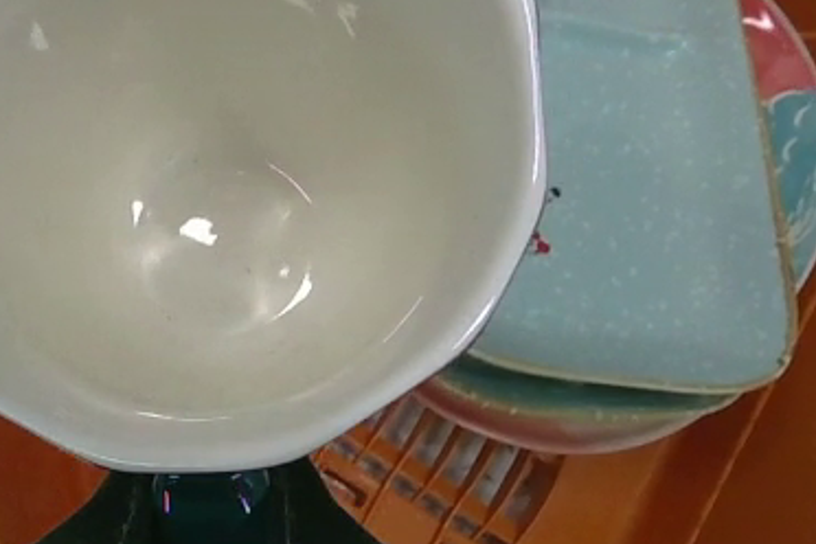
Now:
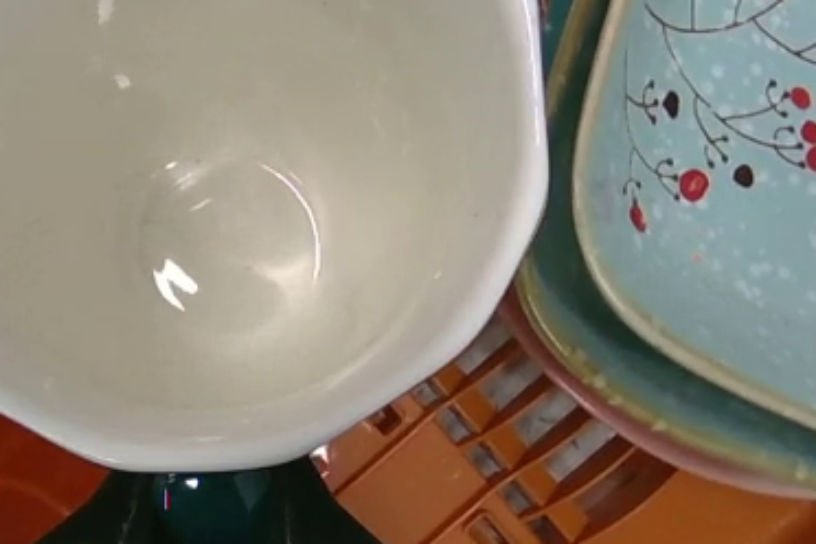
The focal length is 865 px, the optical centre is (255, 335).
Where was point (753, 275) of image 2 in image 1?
[532, 317]
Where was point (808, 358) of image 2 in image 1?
[574, 351]
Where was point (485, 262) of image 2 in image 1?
moved
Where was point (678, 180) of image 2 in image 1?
hidden
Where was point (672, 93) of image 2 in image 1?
hidden
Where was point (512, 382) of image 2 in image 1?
[432, 446]
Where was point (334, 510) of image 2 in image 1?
on the gripper
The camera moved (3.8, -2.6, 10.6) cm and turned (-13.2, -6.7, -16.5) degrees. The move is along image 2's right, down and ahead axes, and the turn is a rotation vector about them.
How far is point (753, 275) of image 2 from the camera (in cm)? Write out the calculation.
Match in image 1: (532, 317)
Lens distortion: small
Corrected for the turn = (532, 317) rotated by (13.2, 6.7, 16.5) degrees = (678, 212)
Disparity in x = 678 - 753 = -75 px
Pixels from centre = 678 - 255 = 423 px
Depth = (focal length * move right - pixels from centre * move ahead) / disparity = (865 * 3.8 - 423 * 10.6) / (-75) = (3287 - 4483.8) / (-75) = -1196.8 / (-75) = 16.0 cm
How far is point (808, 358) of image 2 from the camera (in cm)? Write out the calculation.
Match in image 1: (574, 351)
Lens distortion: small
Corrected for the turn = (574, 351) rotated by (13.2, 6.7, 16.5) degrees = (708, 259)
Disparity in x = 708 - 808 = -100 px
Pixels from centre = 708 - 255 = 453 px
Depth = (focal length * move right - pixels from centre * move ahead) / disparity = (865 * 3.8 - 453 * 10.6) / (-100) = (3287 - 4801.8) / (-100) = -1514.8 / (-100) = 15.1 cm
